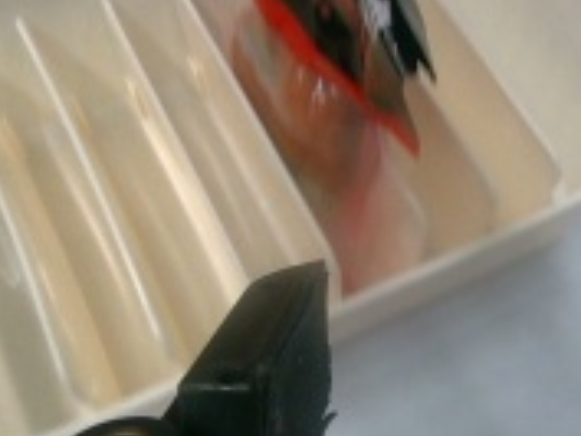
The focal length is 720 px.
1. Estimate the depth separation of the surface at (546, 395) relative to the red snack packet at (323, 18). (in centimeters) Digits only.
4.8
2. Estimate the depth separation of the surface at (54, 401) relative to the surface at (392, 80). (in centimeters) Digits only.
7.3
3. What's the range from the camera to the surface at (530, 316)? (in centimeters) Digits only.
25.6
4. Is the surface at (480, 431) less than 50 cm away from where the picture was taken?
yes
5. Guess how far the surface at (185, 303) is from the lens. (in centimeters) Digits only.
26.2
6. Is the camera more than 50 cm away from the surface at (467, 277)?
no
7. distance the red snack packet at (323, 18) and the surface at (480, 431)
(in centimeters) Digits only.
14.4
